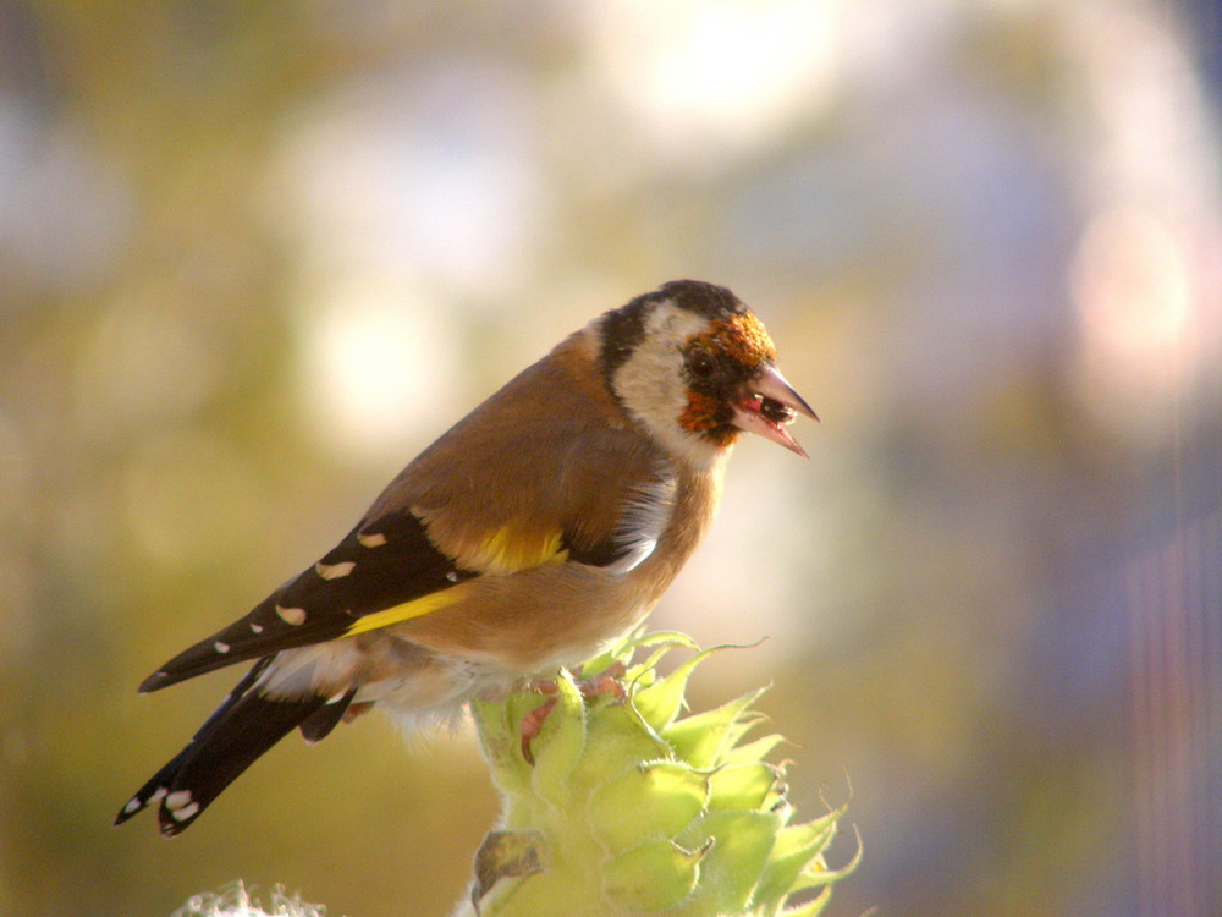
Query: The bird @ <501, 539> length? Use centimetres.
Result: Roughly 11.5 centimetres at its longest.
Query: So how far away from us is the bird @ <501, 539> in this picture? Use centimetres.
Result: 24.3 centimetres, roughly.
